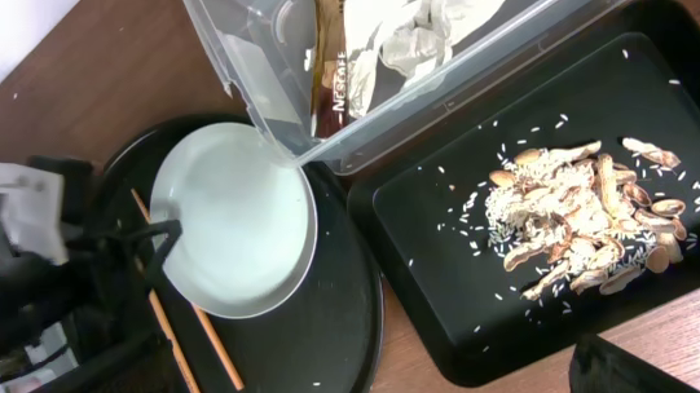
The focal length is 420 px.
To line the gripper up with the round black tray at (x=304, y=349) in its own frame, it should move 6 cm left and 22 cm down.
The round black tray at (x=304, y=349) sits 40 cm from the camera.
